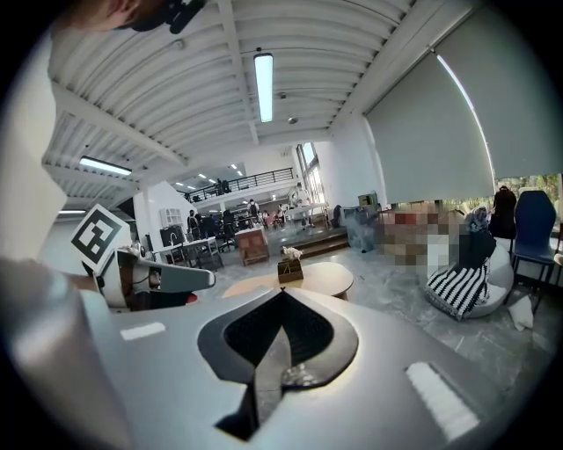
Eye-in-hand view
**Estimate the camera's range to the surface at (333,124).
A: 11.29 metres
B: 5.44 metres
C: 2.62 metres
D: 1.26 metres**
C

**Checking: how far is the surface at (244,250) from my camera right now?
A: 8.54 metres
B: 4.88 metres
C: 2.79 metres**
C

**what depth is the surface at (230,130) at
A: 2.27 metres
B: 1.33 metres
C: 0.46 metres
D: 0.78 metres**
A

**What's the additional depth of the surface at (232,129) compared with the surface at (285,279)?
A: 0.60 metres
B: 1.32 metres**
B

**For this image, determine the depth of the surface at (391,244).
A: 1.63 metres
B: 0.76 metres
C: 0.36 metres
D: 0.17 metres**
A

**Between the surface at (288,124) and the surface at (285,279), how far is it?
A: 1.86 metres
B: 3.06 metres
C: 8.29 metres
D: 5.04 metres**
B

